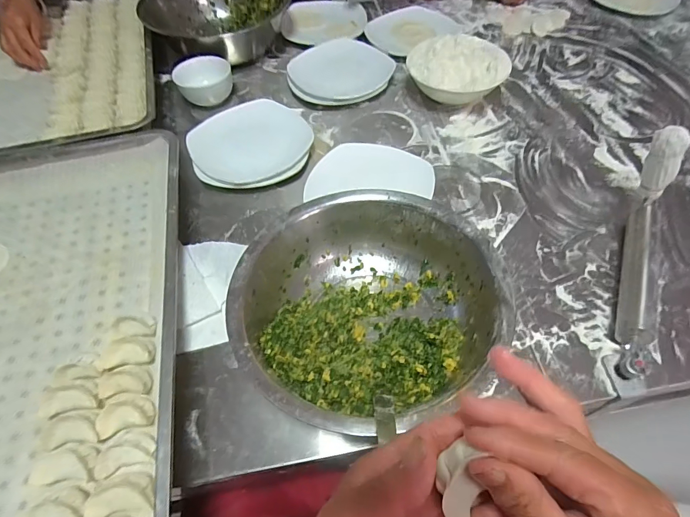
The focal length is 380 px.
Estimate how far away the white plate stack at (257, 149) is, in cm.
60.4
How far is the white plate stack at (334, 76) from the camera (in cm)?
70.0
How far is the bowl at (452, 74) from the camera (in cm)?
67.4
